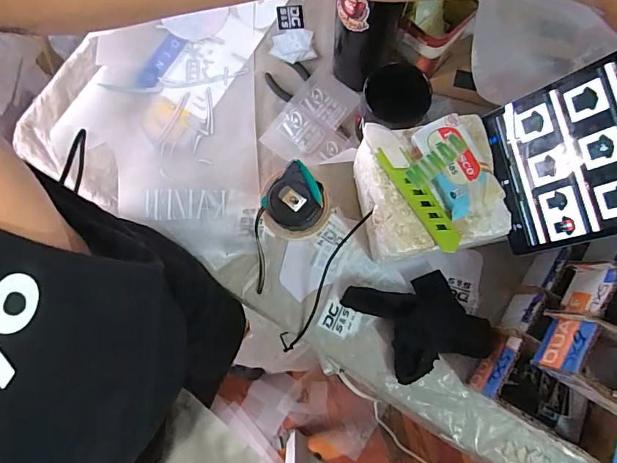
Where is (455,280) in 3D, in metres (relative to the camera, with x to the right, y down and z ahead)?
(0.192, 0.064, 0.548)

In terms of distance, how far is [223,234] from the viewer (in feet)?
1.786

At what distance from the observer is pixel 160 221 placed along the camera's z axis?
537mm

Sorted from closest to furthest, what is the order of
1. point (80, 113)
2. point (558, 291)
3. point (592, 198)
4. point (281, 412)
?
1. point (592, 198)
2. point (558, 291)
3. point (80, 113)
4. point (281, 412)

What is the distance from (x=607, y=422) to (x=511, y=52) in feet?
1.651

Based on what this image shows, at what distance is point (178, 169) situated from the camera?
1.844ft

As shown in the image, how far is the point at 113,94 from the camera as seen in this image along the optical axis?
561mm

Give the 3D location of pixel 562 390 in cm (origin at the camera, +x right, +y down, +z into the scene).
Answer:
(30.4, 19.1, 50.4)

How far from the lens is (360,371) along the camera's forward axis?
530 millimetres

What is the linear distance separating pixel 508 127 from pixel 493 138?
0.019m

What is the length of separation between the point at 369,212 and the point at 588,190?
222 millimetres

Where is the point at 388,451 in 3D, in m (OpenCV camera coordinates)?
(0.229, 0.629, 1.202)

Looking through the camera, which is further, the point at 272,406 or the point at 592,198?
the point at 272,406

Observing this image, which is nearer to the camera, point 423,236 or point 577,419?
point 423,236

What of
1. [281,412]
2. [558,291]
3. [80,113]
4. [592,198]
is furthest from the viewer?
[281,412]

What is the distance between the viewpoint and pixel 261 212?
1.765ft

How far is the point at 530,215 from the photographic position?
44.6 cm

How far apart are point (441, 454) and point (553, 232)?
914 millimetres

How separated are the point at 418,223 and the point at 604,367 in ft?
0.856

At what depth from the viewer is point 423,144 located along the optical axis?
0.451 metres

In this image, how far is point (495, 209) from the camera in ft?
1.465

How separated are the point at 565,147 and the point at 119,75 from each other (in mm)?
558
